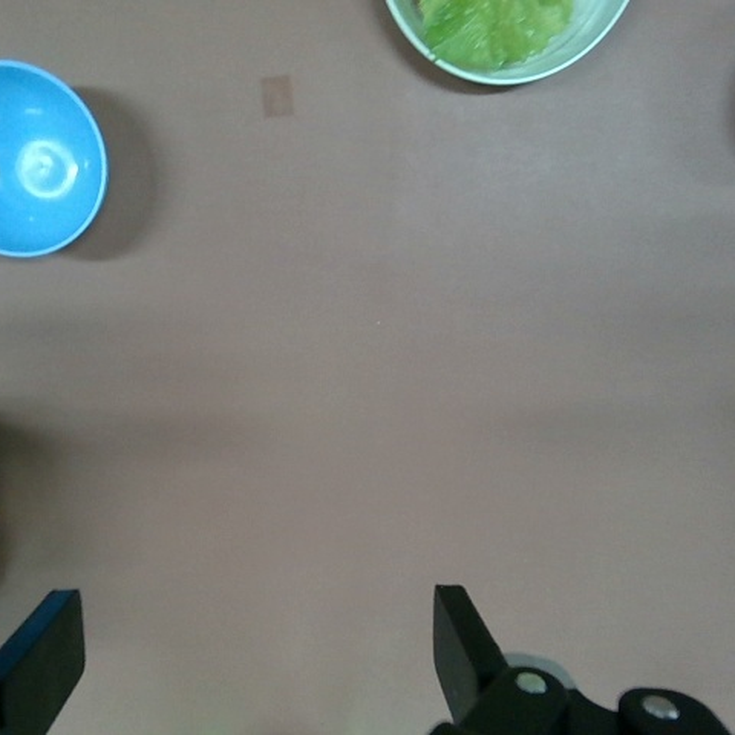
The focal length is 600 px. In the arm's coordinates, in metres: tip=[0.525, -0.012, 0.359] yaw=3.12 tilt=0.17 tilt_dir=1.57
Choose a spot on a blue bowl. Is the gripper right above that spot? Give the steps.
Blue bowl: at (9, 144)
Where the gripper would land: (284, 337)
Gap right in the picture ~ -0.209 m
Gap up in the picture ~ 0.162 m
Picture right, in the arm's axes = (cos(yaw), sin(yaw)) = (cos(3.12), sin(3.12)) = (-1.000, 0.022)
Picture up, in the arm's axes = (-sin(yaw), cos(yaw)) = (-0.022, -1.000)
Move = gap right * picture right + gap up * picture up = -0.209 * (-1.000, 0.022) + 0.162 * (-0.022, -1.000) = (0.205, -0.167) m
Target = tip + move = (0.525, -0.012) + (0.205, -0.167) = (0.730, -0.179) m
Length of the move = sqrt(0.205**2 + (-0.167)**2) = 0.264 m
Lined up (within 0.02 m)? 0.264 >= 0.02, so no
